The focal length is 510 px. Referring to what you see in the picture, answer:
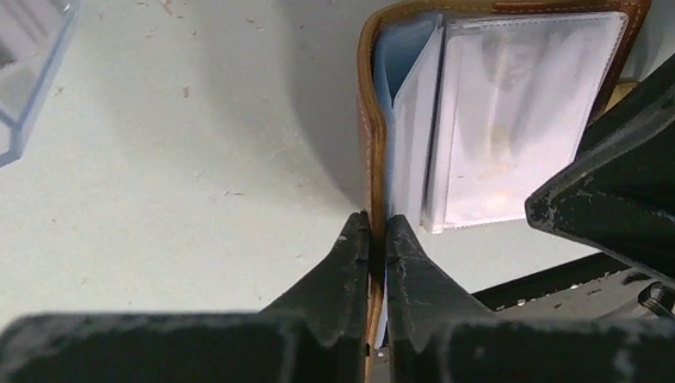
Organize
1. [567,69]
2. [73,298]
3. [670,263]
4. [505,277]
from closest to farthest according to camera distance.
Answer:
1. [670,263]
2. [567,69]
3. [73,298]
4. [505,277]

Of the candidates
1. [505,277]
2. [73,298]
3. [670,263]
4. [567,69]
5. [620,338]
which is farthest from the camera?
[505,277]

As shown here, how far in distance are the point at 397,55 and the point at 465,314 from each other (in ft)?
0.328

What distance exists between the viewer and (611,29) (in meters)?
0.163

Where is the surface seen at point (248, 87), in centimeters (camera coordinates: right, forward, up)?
(-2.8, 16.9, 3.4)

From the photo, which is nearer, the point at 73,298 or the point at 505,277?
the point at 73,298

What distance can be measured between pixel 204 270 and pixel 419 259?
137 millimetres

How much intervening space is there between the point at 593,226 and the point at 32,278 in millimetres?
207

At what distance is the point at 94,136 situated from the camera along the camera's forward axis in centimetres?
17.2

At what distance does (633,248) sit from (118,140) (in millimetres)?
171

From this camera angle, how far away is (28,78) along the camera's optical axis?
0.141 metres

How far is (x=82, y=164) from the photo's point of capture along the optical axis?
0.178 metres

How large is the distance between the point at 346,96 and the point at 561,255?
160 mm

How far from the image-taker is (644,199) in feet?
0.476

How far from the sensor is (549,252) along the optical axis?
0.260 metres

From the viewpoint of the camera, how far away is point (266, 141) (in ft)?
0.605

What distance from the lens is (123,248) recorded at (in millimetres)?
206

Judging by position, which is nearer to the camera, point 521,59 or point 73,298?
point 521,59

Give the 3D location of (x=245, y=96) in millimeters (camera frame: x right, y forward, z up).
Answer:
(-30, 171, 32)

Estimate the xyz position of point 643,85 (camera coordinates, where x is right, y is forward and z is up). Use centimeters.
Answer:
(10.7, 16.7, 3.7)

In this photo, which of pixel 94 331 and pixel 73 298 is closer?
pixel 94 331

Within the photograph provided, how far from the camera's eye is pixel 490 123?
0.183 metres
